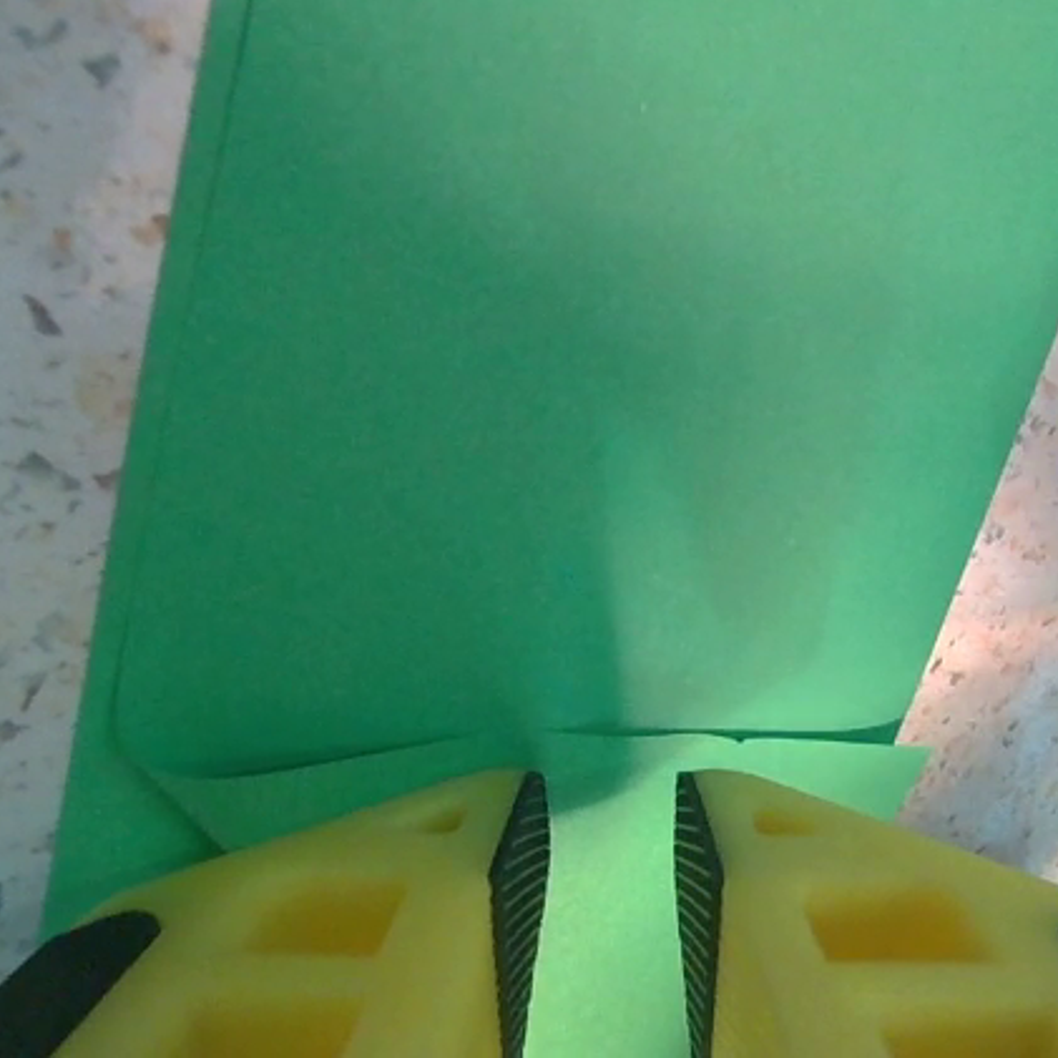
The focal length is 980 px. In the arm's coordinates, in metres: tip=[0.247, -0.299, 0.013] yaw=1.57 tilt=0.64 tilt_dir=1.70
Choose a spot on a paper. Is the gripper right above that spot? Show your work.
Paper: at (619, 302)
Where the gripper would land: (574, 781)
Gap right in the image: about 0.005 m
Gap up in the image: about 0.048 m
Image right, in the arm's axes = (cos(yaw), sin(yaw)) = (cos(1.57), sin(1.57)) = (0.001, 1.000)
Image up, in the arm's axes = (-sin(yaw), cos(yaw)) = (-1.000, 0.001)
Move = gap right * image right + gap up * image up = 0.005 * (0.001, 1.000) + 0.048 * (-1.000, 0.001) = (-0.048, 0.005) m
Target = tip + move = (0.247, -0.299) + (-0.048, 0.005) = (0.199, -0.294) m
Length of the move = sqrt((-0.048)^2 + 0.005^2) = 0.048 m
Lined up (within 0.02 m)? 0.048 >= 0.02, so no
